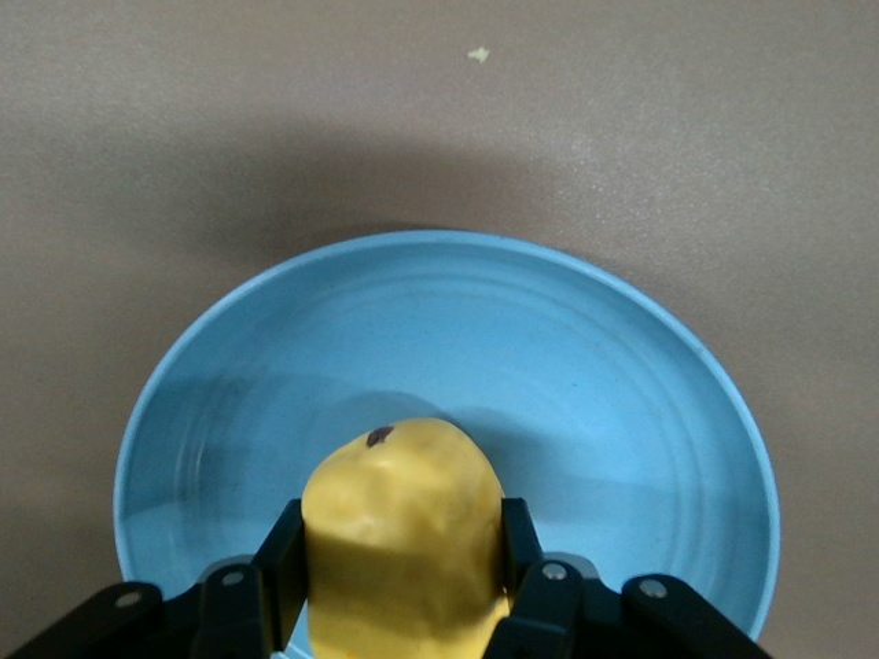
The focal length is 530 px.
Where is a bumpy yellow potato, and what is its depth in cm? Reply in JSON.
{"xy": [401, 508], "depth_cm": 12.9}
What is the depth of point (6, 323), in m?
0.170
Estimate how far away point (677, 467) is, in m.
0.157
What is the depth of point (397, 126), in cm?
14.9
